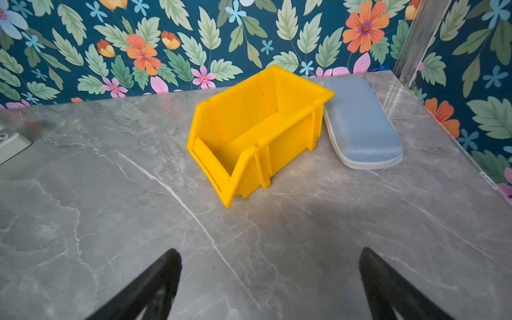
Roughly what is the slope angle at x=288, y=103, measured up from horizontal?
~89 deg.
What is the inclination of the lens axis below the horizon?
~50 deg.
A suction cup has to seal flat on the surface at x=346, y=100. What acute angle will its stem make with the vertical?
~1 deg.
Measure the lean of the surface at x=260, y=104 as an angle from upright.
~1 deg.
